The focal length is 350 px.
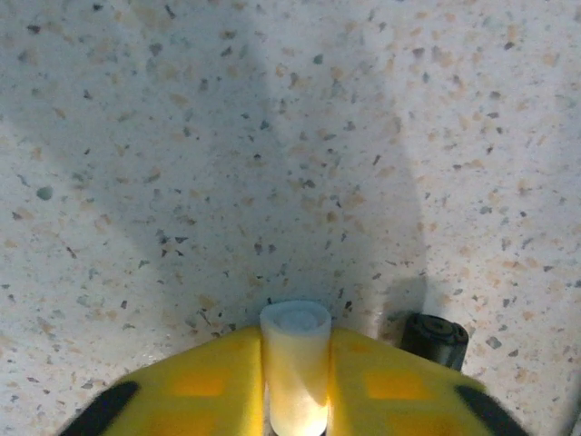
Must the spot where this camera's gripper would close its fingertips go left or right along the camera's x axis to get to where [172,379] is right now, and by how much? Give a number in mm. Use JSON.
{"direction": "left", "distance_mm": 23}

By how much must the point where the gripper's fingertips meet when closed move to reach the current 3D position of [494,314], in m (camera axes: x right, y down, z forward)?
(0.055, -0.007, 0.003)

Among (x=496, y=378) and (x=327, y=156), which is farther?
(x=496, y=378)

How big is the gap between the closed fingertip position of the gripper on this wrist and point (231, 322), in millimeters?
18

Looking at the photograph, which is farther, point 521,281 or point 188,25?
point 521,281

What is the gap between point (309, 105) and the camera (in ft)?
0.255

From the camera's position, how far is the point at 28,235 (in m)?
0.081

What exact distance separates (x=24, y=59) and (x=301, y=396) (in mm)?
94

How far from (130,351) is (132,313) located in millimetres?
11

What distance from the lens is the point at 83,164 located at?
7.7 cm

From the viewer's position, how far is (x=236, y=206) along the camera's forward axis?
3.25 inches

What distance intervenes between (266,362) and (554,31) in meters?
0.099

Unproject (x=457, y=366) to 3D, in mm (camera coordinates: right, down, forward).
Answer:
(40, 36, 85)

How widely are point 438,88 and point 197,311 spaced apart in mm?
78

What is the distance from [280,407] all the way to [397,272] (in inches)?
1.74

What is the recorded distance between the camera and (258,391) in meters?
0.072

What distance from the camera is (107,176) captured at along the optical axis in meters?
0.079

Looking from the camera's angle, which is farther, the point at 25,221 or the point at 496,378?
the point at 496,378

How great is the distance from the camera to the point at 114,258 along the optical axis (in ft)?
0.275

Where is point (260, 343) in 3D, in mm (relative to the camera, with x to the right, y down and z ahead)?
(-7, 29, 80)

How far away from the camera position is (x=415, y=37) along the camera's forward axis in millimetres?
75

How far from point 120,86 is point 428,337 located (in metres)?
0.090

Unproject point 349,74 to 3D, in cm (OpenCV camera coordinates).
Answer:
(1.3, -3.1, 7.7)

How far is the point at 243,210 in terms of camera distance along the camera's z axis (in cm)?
8.3
